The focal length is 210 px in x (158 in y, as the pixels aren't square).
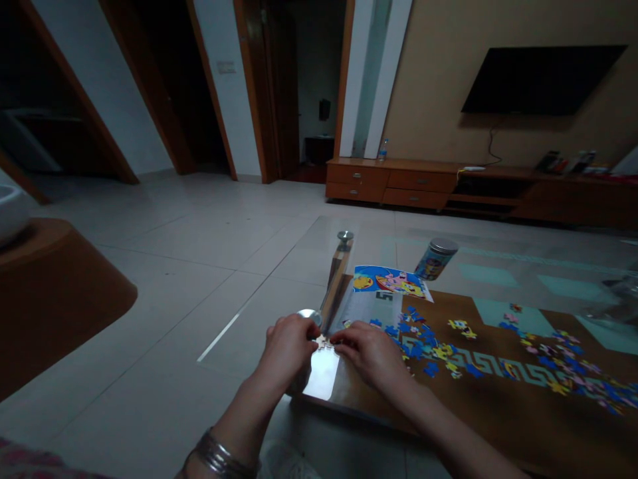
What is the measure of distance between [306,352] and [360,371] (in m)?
0.077

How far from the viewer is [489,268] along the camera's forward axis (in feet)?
1.666

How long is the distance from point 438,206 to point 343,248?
56.02 inches

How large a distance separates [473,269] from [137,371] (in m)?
1.026

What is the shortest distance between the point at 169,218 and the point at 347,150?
1.563m

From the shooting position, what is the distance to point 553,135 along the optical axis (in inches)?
54.25

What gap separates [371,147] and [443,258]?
64.74 inches

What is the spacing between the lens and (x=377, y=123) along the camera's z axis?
5.214 ft

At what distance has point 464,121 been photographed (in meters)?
1.436

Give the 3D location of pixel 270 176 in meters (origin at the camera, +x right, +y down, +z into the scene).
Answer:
(-0.544, -0.945, 2.353)

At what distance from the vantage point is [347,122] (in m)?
1.630

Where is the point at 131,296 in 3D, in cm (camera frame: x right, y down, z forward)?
(-75.9, 30.7, 87.2)

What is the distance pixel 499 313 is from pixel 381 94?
1.895m

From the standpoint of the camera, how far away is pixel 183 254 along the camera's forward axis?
1103 mm

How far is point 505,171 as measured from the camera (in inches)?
58.36

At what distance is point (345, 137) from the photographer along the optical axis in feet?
5.611

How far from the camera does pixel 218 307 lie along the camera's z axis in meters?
0.858

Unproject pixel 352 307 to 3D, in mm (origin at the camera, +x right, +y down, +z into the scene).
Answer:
(123, 321, 747)
